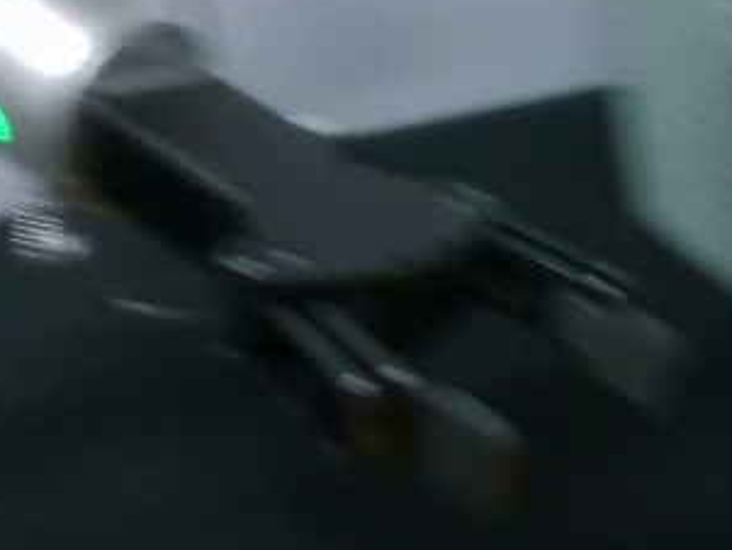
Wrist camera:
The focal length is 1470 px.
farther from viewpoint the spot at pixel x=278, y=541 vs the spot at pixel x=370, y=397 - The spot at pixel x=278, y=541.
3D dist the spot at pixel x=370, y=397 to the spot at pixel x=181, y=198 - 8.2 cm.
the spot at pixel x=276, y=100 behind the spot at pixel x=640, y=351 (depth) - 36.7 cm.
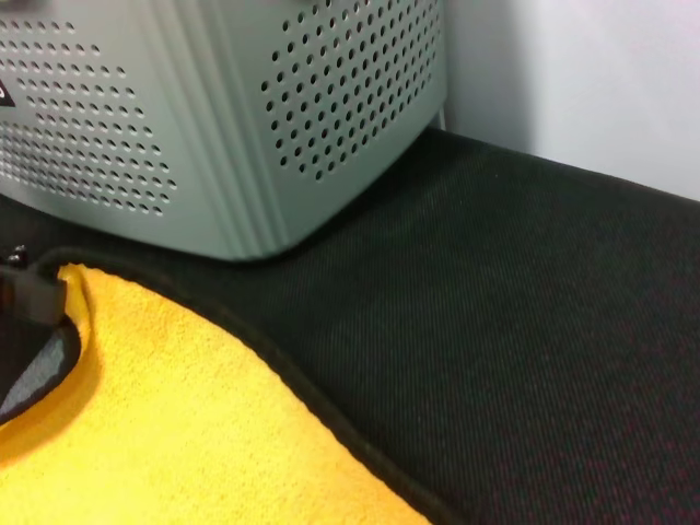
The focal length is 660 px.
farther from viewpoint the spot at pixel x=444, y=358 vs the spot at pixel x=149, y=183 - The spot at pixel x=149, y=183.
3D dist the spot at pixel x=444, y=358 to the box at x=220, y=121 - 15.6 cm.
